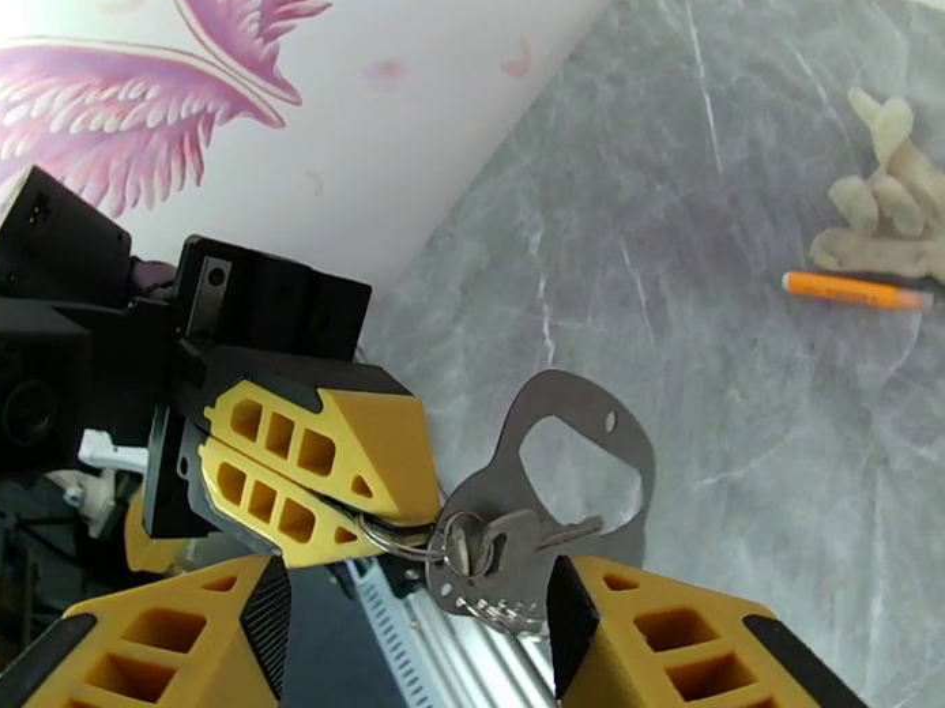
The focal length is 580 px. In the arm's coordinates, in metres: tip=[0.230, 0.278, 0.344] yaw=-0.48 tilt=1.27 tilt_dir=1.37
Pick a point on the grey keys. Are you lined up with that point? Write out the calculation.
Grey keys: pixel (484, 552)
Spot straight below the gripper: (760, 606)
Gap right in the image ≈ -0.017 m
Gap up in the image ≈ 0.016 m
Image right, in the arm's axes = (cos(yaw), sin(yaw)) = (cos(-0.48), sin(-0.48)) = (0.887, -0.462)
Image up, in the arm's axes = (-sin(yaw), cos(yaw)) = (0.462, 0.887)
Move = gap right · image right + gap up · image up = -0.017 · (0.887, -0.462) + 0.016 · (0.462, 0.887) = (-0.008, 0.022) m
Goal = tip + move = (0.230, 0.278) + (-0.008, 0.022) = (0.222, 0.300) m
Distance to move = √((-0.008)² + 0.022²) = 0.023 m
Lined up (within 0.02 m)? 0.023 ≥ 0.02, so no
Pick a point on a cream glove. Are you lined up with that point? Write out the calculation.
Cream glove: pixel (884, 199)
Spot straight below the gripper: (760, 606)
Gap right in the image ≈ 0.191 m
Gap up in the image ≈ 0.221 m
Image right, in the arm's axes = (cos(yaw), sin(yaw)) = (cos(-0.48), sin(-0.48)) = (0.887, -0.462)
Image up, in the arm's axes = (-sin(yaw), cos(yaw)) = (0.462, 0.887)
Move = gap right · image right + gap up · image up = 0.191 · (0.887, -0.462) + 0.221 · (0.462, 0.887) = (0.272, 0.108) m
Goal = tip + move = (0.230, 0.278) + (0.272, 0.108) = (0.502, 0.386) m
Distance to move = √(0.272² + 0.108²) = 0.293 m
Lined up (within 0.02 m)? 0.293 ≥ 0.02, so no
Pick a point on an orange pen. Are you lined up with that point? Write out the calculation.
Orange pen: pixel (858, 289)
Spot straight below the gripper: (760, 606)
Gap right in the image ≈ 0.139 m
Gap up in the image ≈ 0.183 m
Image right, in the arm's axes = (cos(yaw), sin(yaw)) = (cos(-0.48), sin(-0.48)) = (0.887, -0.462)
Image up, in the arm's axes = (-sin(yaw), cos(yaw)) = (0.462, 0.887)
Move = gap right · image right + gap up · image up = 0.139 · (0.887, -0.462) + 0.183 · (0.462, 0.887) = (0.208, 0.098) m
Goal = tip + move = (0.230, 0.278) + (0.208, 0.098) = (0.438, 0.376) m
Distance to move = √(0.208² + 0.098²) = 0.230 m
Lined up (within 0.02 m)? 0.230 ≥ 0.02, so no
